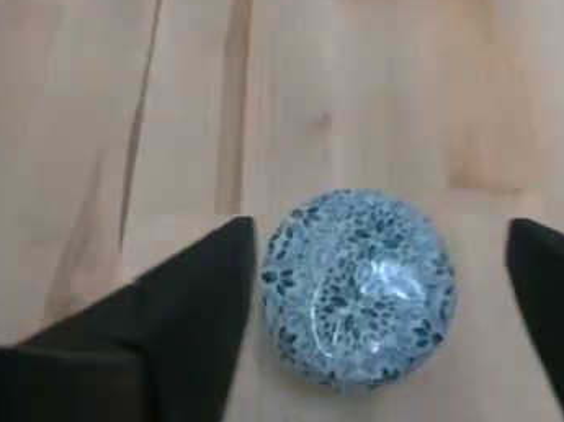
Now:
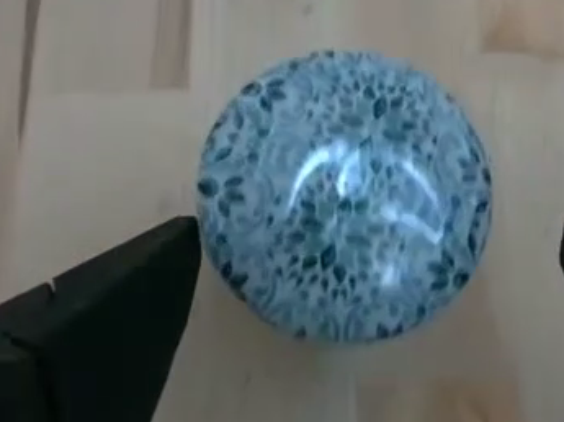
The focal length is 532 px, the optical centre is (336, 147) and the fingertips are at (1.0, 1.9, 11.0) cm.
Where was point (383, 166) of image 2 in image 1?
[383, 263]
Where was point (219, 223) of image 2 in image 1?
[278, 300]
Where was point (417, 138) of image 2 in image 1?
[405, 245]
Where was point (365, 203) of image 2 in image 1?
[372, 287]
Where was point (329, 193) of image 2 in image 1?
[349, 281]
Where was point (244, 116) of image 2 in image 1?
[293, 231]
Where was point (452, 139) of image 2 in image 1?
[427, 247]
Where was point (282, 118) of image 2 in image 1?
[317, 232]
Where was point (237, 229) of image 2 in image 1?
[290, 303]
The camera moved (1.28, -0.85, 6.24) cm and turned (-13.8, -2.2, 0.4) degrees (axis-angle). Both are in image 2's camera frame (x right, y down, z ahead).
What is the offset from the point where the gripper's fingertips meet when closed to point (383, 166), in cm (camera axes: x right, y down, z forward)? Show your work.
In image 1: (383, 263)
Lens distortion: small
Corrected for the turn = (383, 263) rotated by (13.8, 2.2, -0.4) degrees = (403, 133)
Disparity in y = 133 - 166 = -33 px
Pixels from centre = 133 - 147 = -14 px
Depth = (focal length * move down - pixels from centre * move ahead) / disparity = (532 * (-0.85) - (-14) * 6.24) / (-33) = (-452.2 - (-87.36)) / (-33) = -364.84 / (-33) = 11.1 cm
Right of the camera = (x - centre x) * depth / focal length = (383 - 336) * 11.1 / 532 = 1.0 cm
Down from the camera = (y - centre y) * depth / focal length = (166 - 147) * 11.1 / 532 = 0.4 cm
Offset = (right, down, depth) - fingertips = (1.0, 0.4, 11.1) - (1.0, 1.9, 11.0) = (0.0, -1.5, 0.1) cm
Is that point where the fingertips would close? maybe
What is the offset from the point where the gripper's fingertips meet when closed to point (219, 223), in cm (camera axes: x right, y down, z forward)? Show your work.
In image 1: (278, 300)
Lens distortion: small
Corrected for the turn = (278, 300) rotated by (13.8, 2.2, -0.4) degrees = (301, 168)
Disparity in x = 301 - 219 = 82 px
Pixels from centre = 301 - 336 = -35 px
Depth = (focal length * move right - pixels from centre * move ahead) / disparity = (532 * 1.28 - (-35) * 6.24) / 82 = (680.96 - (-218.4)) / 82 = 899.36 / 82 = 11.0 cm
Right of the camera = (x - centre x) * depth / focal length = (219 - 336) * 11.0 / 532 = -2.4 cm
Down from the camera = (y - centre y) * depth / focal length = (223 - 147) * 11.0 / 532 = 1.6 cm
Offset = (right, down, depth) - fingertips = (-2.4, 1.6, 11.0) - (1.0, 1.9, 11.0) = (-3.4, -0.3, 0.0) cm
Is that point where the fingertips would close? maybe
